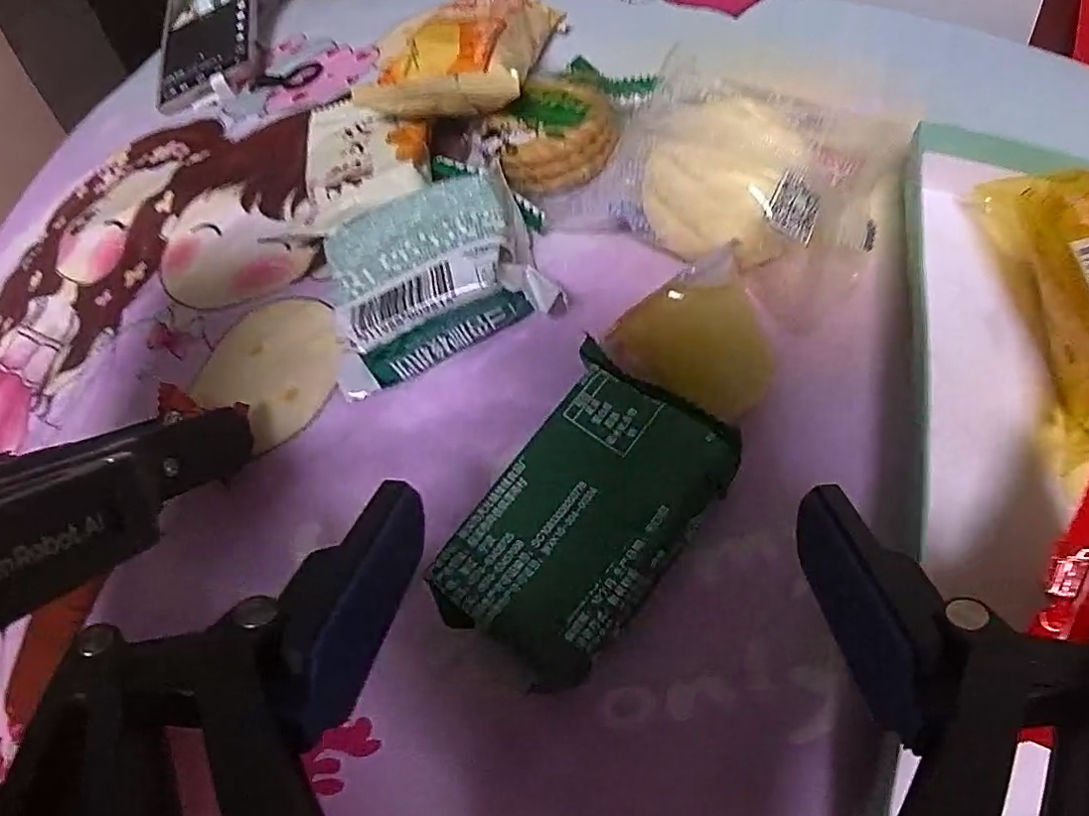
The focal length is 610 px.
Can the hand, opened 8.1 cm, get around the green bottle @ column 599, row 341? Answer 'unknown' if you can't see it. unknown
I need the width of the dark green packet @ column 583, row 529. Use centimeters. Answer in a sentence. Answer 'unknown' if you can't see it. To fit around the dark green packet @ column 583, row 529, the fingers should spread 4.3 cm.
